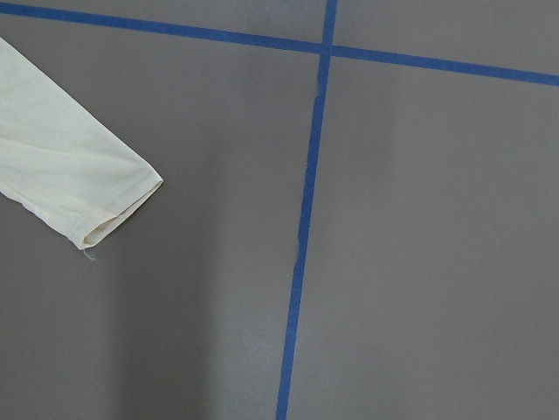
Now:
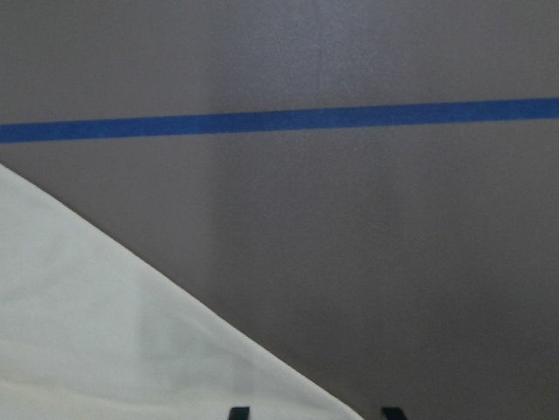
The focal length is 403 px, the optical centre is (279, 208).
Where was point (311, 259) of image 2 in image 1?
[142, 98]
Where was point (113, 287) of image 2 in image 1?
[42, 97]
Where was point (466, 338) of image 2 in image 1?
[207, 144]
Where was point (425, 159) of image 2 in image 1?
[206, 58]
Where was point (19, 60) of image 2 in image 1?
out of view
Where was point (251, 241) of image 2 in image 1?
[114, 85]
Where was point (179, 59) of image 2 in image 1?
out of view
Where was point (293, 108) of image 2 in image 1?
[145, 19]
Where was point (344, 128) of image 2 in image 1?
[169, 34]
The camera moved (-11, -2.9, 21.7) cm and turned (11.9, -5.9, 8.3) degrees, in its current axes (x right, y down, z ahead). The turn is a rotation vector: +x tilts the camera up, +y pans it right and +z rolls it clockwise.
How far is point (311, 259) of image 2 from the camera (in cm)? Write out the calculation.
Match in image 1: (142, 98)
Lens distortion: small
With the camera's turn undone = (142, 98) rotated by (-11.9, 5.9, -8.3) degrees = (182, 203)
Disparity in x = 182 - 311 = -129 px
Pixels from centre = 182 - 279 = -97 px
Depth = (focal length * move right - pixels from centre * move ahead) / disparity = (403 * (-11) - (-97) * 21.7) / (-129) = (-4433 - (-2104.9)) / (-129) = -2328.1 / (-129) = 18.0 cm
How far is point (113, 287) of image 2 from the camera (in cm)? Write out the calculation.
Match in image 1: (42, 97)
Lens distortion: small
With the camera's turn undone = (42, 97) rotated by (-11.9, 5.9, -8.3) degrees = (93, 216)
Disparity in y = 216 - 287 = -71 px
Pixels from centre = 216 - 208 = 8 px
Depth = (focal length * move down - pixels from centre * move ahead) / disparity = (403 * (-2.9) - 8 * 21.7) / (-71) = (-1168.7 - 173.6) / (-71) = -1342.3 / (-71) = 18.9 cm
